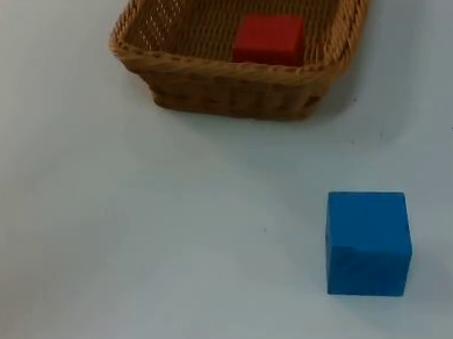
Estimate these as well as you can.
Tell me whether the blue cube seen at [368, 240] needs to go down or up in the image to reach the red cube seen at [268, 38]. Up
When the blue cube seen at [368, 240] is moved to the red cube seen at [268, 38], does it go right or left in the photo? Left
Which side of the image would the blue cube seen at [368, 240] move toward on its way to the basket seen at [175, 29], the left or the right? Left
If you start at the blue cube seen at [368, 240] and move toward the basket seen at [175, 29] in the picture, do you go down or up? Up
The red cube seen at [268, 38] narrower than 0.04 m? No
